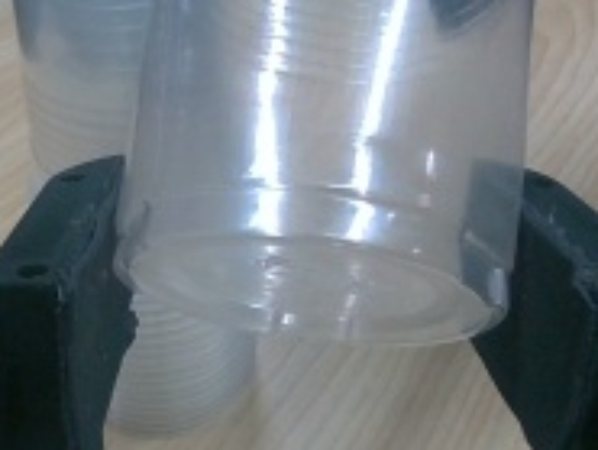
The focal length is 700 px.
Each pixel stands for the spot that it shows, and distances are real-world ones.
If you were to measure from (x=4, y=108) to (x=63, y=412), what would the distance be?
0.355 metres

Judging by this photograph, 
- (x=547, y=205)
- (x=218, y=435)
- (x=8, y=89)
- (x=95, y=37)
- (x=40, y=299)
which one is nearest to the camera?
(x=40, y=299)

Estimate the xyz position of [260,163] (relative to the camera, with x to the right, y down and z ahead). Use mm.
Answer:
(-4, -7, 77)

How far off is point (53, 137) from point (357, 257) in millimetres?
121

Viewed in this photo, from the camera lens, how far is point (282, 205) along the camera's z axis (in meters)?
0.076

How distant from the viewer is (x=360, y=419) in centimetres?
26.0

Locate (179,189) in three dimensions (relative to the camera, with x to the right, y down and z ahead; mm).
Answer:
(-14, -4, 80)

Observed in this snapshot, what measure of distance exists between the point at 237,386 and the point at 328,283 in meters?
0.183

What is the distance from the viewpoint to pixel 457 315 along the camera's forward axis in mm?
87

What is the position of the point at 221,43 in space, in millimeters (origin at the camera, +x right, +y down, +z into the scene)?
(-9, -21, 80)

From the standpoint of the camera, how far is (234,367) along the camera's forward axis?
0.248 metres

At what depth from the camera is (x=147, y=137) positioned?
0.085 metres

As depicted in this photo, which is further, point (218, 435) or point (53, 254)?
point (218, 435)

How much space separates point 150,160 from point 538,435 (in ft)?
0.191

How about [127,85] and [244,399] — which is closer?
[127,85]

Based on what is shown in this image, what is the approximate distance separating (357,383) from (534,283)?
0.622 feet

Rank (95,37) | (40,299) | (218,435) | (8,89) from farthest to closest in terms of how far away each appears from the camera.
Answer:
(8,89), (218,435), (95,37), (40,299)

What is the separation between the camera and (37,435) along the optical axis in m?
0.077

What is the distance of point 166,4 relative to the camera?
3.39 inches

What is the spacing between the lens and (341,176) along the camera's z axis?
0.077 meters

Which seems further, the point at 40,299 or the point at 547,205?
the point at 547,205

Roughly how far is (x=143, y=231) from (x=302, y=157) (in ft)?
0.069

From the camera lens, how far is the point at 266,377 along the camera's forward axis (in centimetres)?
27.0
